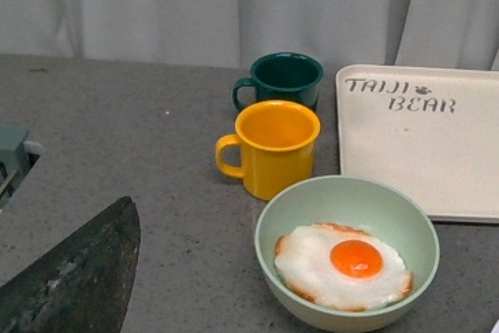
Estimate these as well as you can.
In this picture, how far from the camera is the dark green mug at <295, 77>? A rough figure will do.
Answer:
Somewhere near 61 cm.
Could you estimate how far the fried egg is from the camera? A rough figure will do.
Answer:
The fried egg sits about 42 cm away.
